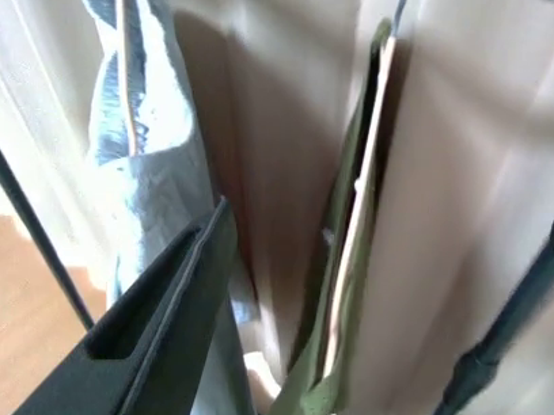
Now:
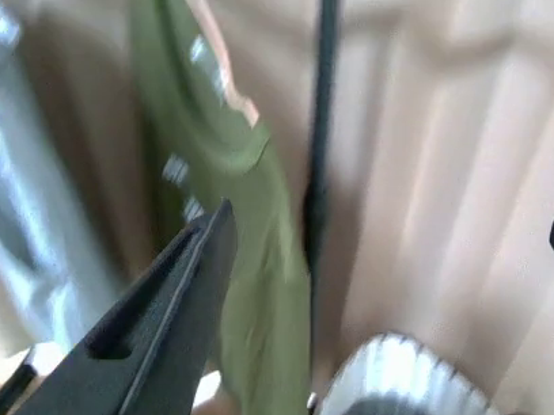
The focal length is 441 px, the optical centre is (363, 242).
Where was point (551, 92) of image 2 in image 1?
out of view
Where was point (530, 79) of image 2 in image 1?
out of view
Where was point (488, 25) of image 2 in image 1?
out of view
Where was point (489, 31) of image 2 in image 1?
out of view
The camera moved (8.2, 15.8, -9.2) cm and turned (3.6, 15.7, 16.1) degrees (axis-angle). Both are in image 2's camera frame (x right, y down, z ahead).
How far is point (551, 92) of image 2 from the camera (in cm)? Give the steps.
In image 1: out of view, so can't triangulate
Depth ≈ 57.7 cm
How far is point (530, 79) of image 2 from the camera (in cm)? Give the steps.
In image 1: out of view, so can't triangulate
Depth ≈ 56.4 cm
